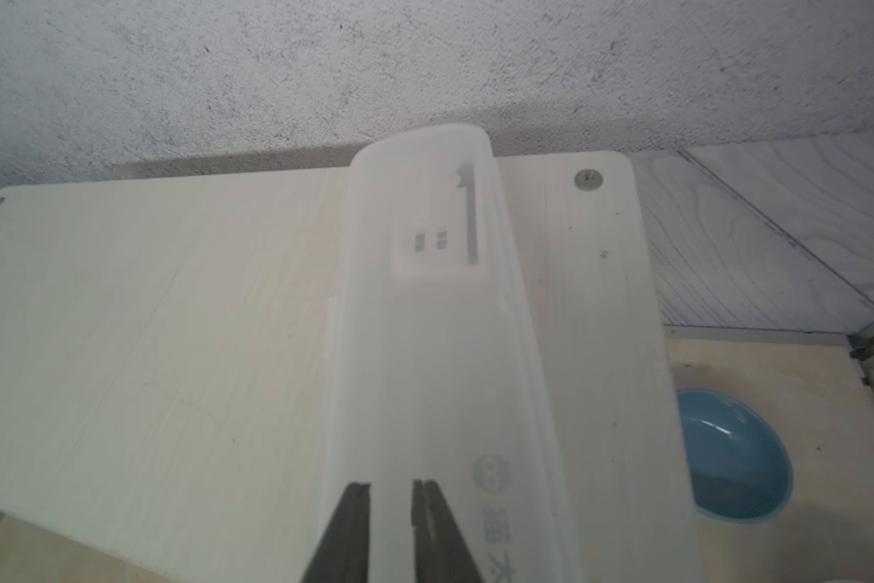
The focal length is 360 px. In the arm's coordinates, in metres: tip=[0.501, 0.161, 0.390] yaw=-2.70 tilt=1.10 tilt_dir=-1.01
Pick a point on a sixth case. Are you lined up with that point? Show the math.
Sixth case: at (429, 330)
Going straight down, the gripper lands at: (405, 494)
Offset right in the image ~ 0.010 m
Offset up in the image ~ 0.049 m
Image right, in the arm's axes = (cos(yaw), sin(yaw)) = (cos(-2.70), sin(-2.70)) = (-0.904, -0.427)
Image up, in the arm's axes = (-sin(yaw), cos(yaw)) = (0.427, -0.904)
Move = offset right * image right + offset up * image up = 0.010 * (-0.904, -0.427) + 0.049 * (0.427, -0.904) = (0.012, -0.049) m
New position = tip + move = (0.501, 0.161) + (0.012, -0.049) = (0.513, 0.112) m
Length of the move = sqrt(0.012**2 + (-0.049)**2) = 0.050 m
Lined up (within 0.02 m)? 0.050 >= 0.02, so no
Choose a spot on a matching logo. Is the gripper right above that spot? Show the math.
Matching logo: at (490, 469)
Going straight down, the gripper lands at: (405, 494)
Offset right in the image ~ 0.026 m
Offset up in the image ~ 0.005 m
Image right, in the arm's axes = (cos(yaw), sin(yaw)) = (cos(-2.70), sin(-2.70)) = (-0.904, -0.427)
Image up, in the arm's axes = (-sin(yaw), cos(yaw)) = (0.427, -0.904)
Move = offset right * image right + offset up * image up = 0.026 * (-0.904, -0.427) + 0.005 * (0.427, -0.904) = (-0.021, -0.016) m
New position = tip + move = (0.501, 0.161) + (-0.021, -0.016) = (0.480, 0.145) m
Length of the move = sqrt((-0.021)**2 + (-0.016)**2) = 0.026 m
Lined up (within 0.02 m)? 0.026 >= 0.02, so no
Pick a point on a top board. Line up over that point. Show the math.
Top board: at (163, 303)
Going straight down, the gripper lands at: (405, 494)
Offset right in the image ~ -0.133 m
Offset up in the image ~ 0.087 m
Image right, in the arm's axes = (cos(yaw), sin(yaw)) = (cos(-2.70), sin(-2.70)) = (-0.904, -0.427)
Image up, in the arm's axes = (-sin(yaw), cos(yaw)) = (0.427, -0.904)
Move = offset right * image right + offset up * image up = -0.133 * (-0.904, -0.427) + 0.087 * (0.427, -0.904) = (0.157, -0.022) m
New position = tip + move = (0.501, 0.161) + (0.157, -0.022) = (0.658, 0.139) m
Length of the move = sqrt(0.157**2 + (-0.022)**2) = 0.159 m
Lined up already (within 0.02 m)? 0.159 >= 0.02, so no
